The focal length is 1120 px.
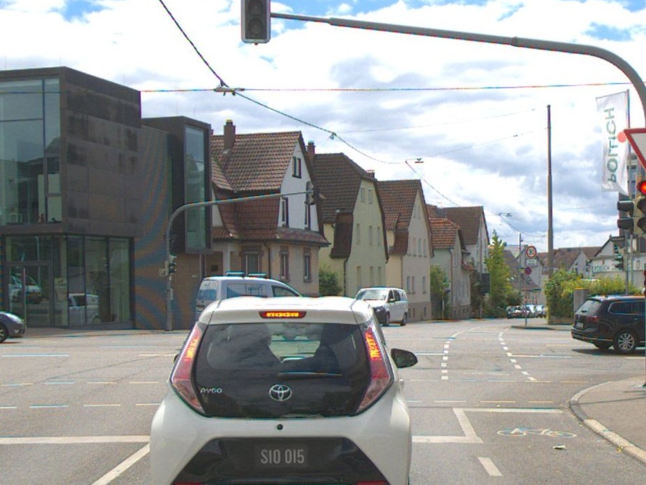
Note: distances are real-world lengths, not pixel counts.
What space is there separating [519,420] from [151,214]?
39715 millimetres

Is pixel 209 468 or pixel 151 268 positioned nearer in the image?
pixel 209 468

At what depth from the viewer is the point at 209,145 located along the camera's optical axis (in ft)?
187

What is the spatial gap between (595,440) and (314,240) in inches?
2267

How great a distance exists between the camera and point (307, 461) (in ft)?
21.7

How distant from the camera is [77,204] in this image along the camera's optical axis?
45159 mm

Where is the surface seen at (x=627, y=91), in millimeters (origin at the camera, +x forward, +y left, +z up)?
(55466, -15276, 7254)

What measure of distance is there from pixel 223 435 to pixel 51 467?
4203mm

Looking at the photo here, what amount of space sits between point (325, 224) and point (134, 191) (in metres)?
29.2

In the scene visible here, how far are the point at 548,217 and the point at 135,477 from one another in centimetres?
5149

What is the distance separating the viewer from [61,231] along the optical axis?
1754 inches

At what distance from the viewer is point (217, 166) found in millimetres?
67247

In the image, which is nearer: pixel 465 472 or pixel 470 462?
pixel 465 472

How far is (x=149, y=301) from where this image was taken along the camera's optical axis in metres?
51.4

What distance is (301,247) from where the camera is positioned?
225 ft

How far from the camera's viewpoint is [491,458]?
410 inches

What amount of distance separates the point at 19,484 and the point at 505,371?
14622mm

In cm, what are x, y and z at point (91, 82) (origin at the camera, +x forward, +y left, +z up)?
(4632, 926, 610)

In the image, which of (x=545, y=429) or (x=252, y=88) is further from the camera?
(x=252, y=88)

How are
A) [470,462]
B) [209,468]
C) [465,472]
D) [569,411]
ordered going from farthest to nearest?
1. [569,411]
2. [470,462]
3. [465,472]
4. [209,468]

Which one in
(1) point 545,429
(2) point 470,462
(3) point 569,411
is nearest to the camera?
(2) point 470,462

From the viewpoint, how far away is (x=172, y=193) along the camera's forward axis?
54072mm

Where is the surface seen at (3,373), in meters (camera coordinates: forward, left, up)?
(22.81, 6.36, -2.49)
